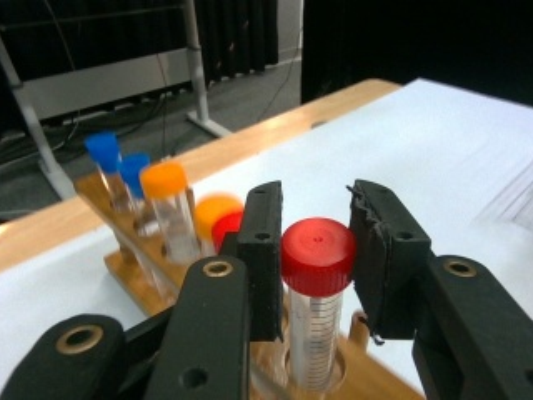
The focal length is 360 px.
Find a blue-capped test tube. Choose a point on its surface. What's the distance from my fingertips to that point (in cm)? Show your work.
Where the fingertips would meet: pixel (313, 224), depth ≈ 11.4 cm
Blue-capped test tube: pixel (100, 142), depth ≈ 20.2 cm
Forward = object depth - fingertip depth = 20.2 - 11.4 = 8.8 cm
Right of the fingertips ≈ -11.2 cm
Down from the fingertips ≈ -4.0 cm
Straight-line distance = sqrt(forward^2 + right^2 + down^2) = sqrt(8.8^2 + (-11.2)^2 + (-4.0)^2) = 14.8 cm
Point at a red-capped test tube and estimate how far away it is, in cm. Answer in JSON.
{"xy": [318, 245], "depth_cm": 9.4}
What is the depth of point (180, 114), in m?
2.053
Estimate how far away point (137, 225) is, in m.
0.203
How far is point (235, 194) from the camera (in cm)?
37.6
